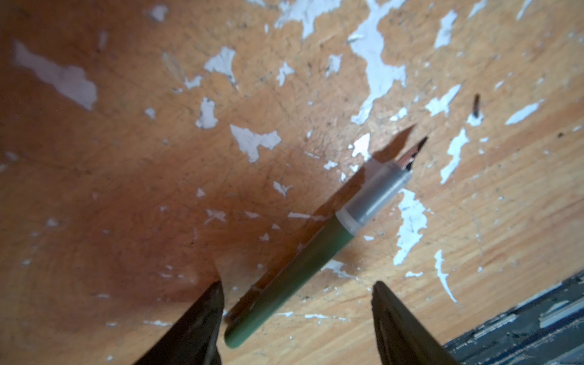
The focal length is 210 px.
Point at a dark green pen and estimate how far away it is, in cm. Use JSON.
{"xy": [380, 189], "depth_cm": 8.3}
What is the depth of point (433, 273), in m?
0.117
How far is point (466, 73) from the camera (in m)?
0.077
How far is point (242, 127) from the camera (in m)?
0.071
